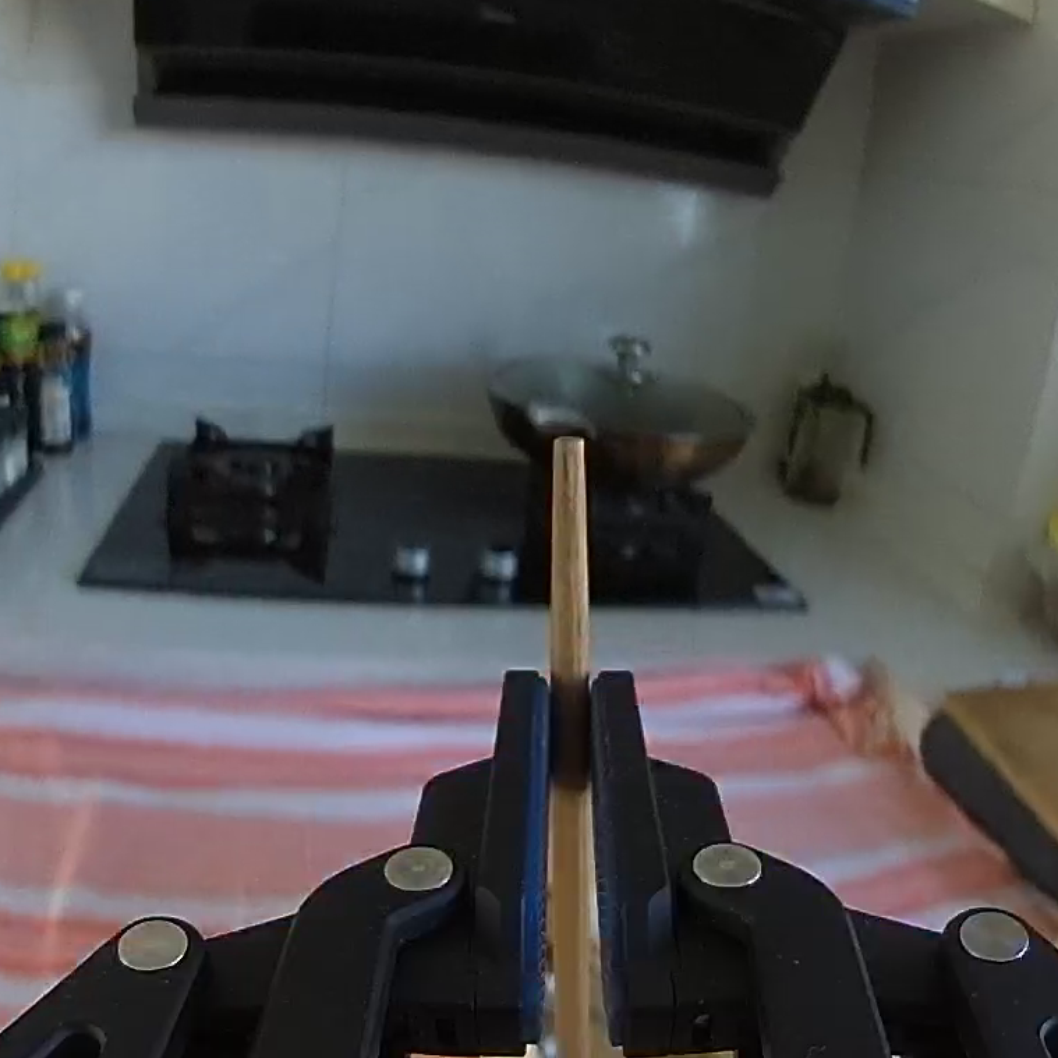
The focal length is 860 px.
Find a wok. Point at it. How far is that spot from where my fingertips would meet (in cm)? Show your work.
Where the fingertips would meet: pixel (558, 702), depth ≈ 13.1 cm
Wok: pixel (655, 432), depth ≈ 89.2 cm
Forward = object depth - fingertip depth = 89.2 - 13.1 = 76.1 cm
Right of the fingertips ≈ 10.0 cm
Down from the fingertips ≈ -8.2 cm
Straight-line distance = sqrt(forward^2 + right^2 + down^2) = sqrt(76.1^2 + 10.0^2 + (-8.2)^2) = 77.2 cm
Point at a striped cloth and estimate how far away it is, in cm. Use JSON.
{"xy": [45, 817], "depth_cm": 50.6}
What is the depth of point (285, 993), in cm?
6.1
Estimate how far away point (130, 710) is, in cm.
61.9
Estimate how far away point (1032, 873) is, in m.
0.55
